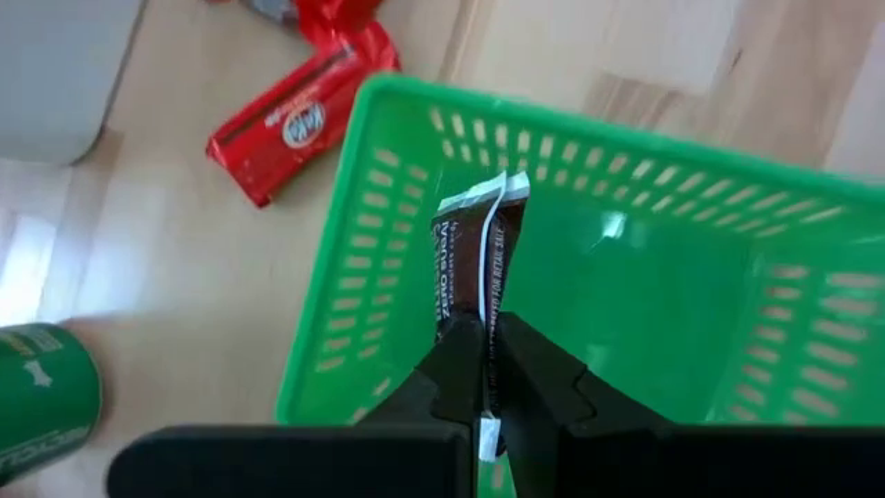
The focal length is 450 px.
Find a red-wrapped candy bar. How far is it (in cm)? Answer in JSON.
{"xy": [291, 125], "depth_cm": 17.4}
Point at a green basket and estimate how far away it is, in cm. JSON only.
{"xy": [699, 267], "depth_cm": 16.3}
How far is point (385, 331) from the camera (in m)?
0.176
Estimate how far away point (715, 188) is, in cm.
12.3
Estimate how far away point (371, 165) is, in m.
0.138
